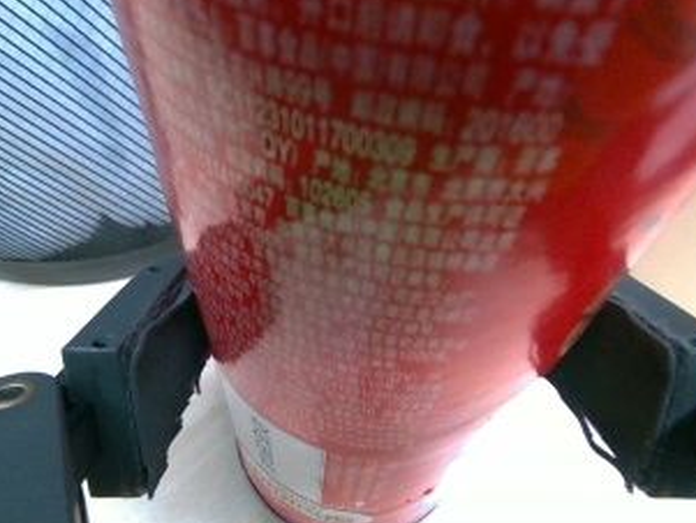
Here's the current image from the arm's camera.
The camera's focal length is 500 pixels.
**Question:** how far is point 45,301 from point 89,200 in real life
Answer in a sentence.
**Answer:** Measured point to point, point 89,200 and point 45,301 are 5.1 centimetres apart.

**Question:** how far is point 678,487 from point 123,514 in real life
Answer in a sentence.
**Answer:** Measured point to point, point 123,514 and point 678,487 are 14.4 centimetres apart.

**Question:** how far is point 664,371 from point 382,399 in real life
Answer in a sentence.
**Answer:** Measured point to point, point 382,399 and point 664,371 are 4.0 centimetres apart.

**Question:** how far past point 123,514 is point 45,301, depth-wise
Answer in a sentence.
**Answer:** The depth of point 45,301 minus the depth of point 123,514 comes out to 4.3 centimetres.

**Question:** What's the distance from my viewpoint to point 128,410? Answer in a sentence.
**Answer:** The photo places point 128,410 at a depth of 6.7 centimetres.

